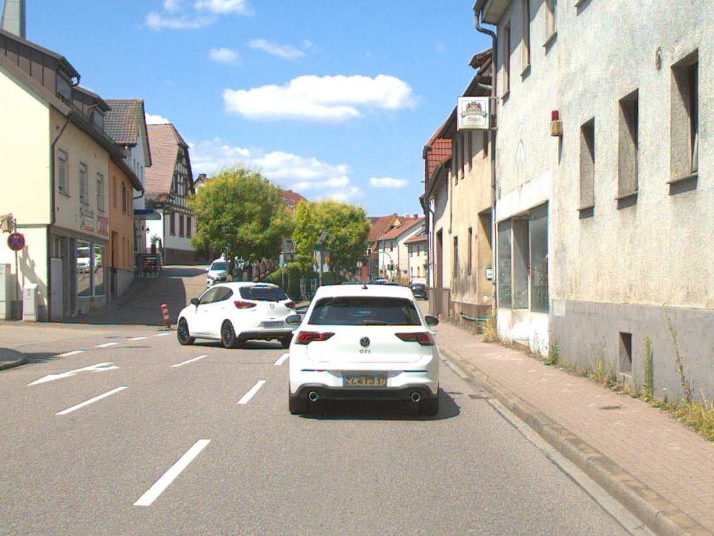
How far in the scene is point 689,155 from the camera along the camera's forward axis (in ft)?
36.7

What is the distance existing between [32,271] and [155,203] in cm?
4394

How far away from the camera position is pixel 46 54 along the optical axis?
122ft

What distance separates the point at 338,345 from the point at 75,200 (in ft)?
102

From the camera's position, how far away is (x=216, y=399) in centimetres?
1337

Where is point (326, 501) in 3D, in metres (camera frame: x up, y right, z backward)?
(-1.56, -0.21, -7.44)

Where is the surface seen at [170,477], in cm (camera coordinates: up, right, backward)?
(-154, -144, -818)

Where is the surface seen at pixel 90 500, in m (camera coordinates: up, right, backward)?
(-1.53, -1.85, -7.38)

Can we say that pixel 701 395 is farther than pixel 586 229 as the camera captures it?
No

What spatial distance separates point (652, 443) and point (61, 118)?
32663mm

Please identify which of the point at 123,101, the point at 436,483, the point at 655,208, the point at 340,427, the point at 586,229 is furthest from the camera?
the point at 123,101

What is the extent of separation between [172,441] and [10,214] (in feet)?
92.3

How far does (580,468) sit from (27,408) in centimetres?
698

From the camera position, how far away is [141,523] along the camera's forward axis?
263 inches

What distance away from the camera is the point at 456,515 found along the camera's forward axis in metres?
6.92

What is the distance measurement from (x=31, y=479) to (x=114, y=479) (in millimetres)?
598

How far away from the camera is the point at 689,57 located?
10.9 m

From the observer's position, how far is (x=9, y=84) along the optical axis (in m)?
36.2

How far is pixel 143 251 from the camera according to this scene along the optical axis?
223 feet

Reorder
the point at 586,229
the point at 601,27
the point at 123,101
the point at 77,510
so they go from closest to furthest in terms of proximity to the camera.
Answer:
the point at 77,510 < the point at 601,27 < the point at 586,229 < the point at 123,101

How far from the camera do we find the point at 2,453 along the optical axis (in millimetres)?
9169

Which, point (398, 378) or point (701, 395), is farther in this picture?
point (398, 378)

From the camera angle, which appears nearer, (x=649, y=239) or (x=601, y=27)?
(x=649, y=239)
